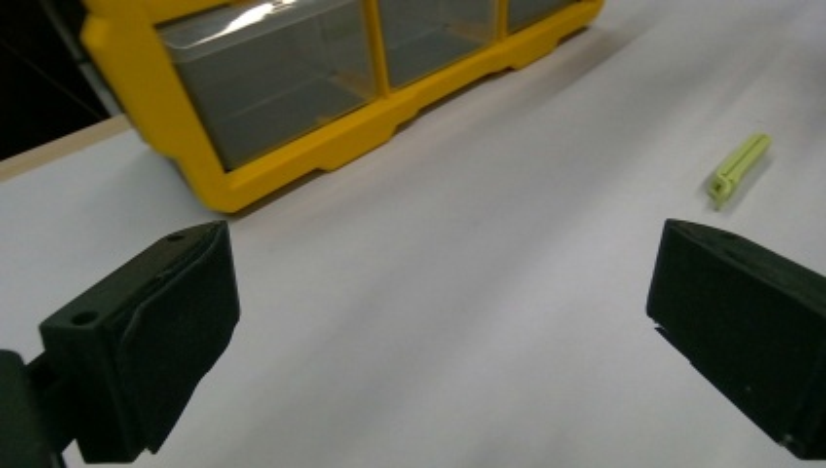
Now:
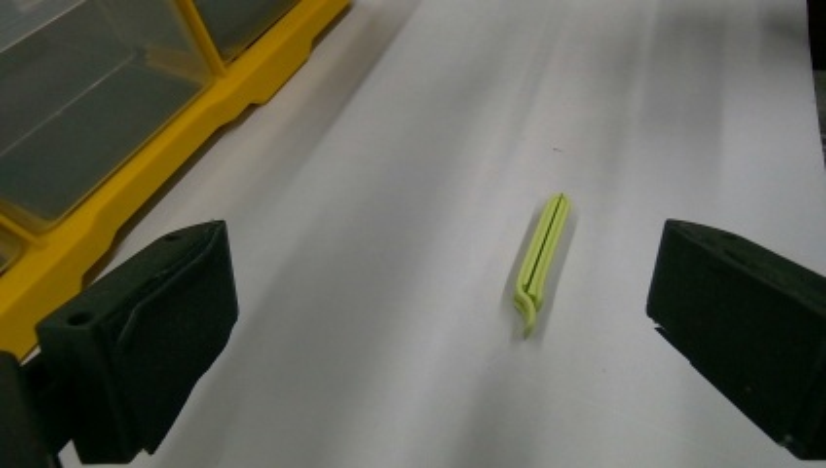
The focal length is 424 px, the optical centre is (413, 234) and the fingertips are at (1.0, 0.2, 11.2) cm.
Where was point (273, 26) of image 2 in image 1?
[537, 23]
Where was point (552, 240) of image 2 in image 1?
[752, 155]
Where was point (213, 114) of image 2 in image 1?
[489, 61]
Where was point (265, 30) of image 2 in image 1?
[532, 23]
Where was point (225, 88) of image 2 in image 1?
[500, 48]
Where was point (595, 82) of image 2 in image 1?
[805, 87]
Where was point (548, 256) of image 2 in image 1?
[748, 161]
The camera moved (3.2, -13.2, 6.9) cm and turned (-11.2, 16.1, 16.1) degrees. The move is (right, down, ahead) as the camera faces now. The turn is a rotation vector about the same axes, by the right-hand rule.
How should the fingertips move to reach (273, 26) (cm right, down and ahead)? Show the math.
In image 1: (537, 23)
Lens distortion: small
Without the rotation = (537, 23) rotated by (11.2, -16.1, -16.1) degrees = (342, -99)
Shift in y = -99 - 26 = -125 px
Pixels from centre = -99 - 234 = -333 px
Depth = (focal length * move down - pixels from centre * move ahead) / shift = (424 * (-13.2) - (-333) * 6.9) / (-125) = (-5596.8 - (-2297.7)) / (-125) = -3299.1 / (-125) = 26.4 cm
Right of the camera ≈ -8.8 cm
Down from the camera ≈ -13.1 cm
From the fingertips = (right, down, depth) - fingertips = (-8.8, -13.1, 26.4) - (1.0, 0.2, 11.2) = (-9.8, -13.3, 15.2) cm
Between the fingers? no
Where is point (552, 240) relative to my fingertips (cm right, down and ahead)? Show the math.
In image 1: (752, 155)
Lens distortion: small
Without the rotation = (752, 155) rotated by (11.2, -16.1, -16.1) degrees = (565, 15)
Shift in y = 15 - 240 = -225 px
Pixels from centre = 15 - 234 = -219 px
Depth = (focal length * move down - pixels from centre * move ahead) / shift = (424 * (-13.2) - (-219) * 6.9) / (-225) = (-5596.8 - (-1511.1)) / (-225) = -4085.7 / (-225) = 18.2 cm
Right of the camera = (x - centre x) * depth / focal length = (552 - 413) * 18.2 / 424 = 6.0 cm
Down from the camera = (y - centre y) * depth / focal length = (240 - 234) * 18.2 / 424 = 0.3 cm
From the fingertips = (right, down, depth) - fingertips = (6.0, 0.3, 18.2) - (1.0, 0.2, 11.2) = (5.0, 0.1, 7.0) cm
Between the fingers? no
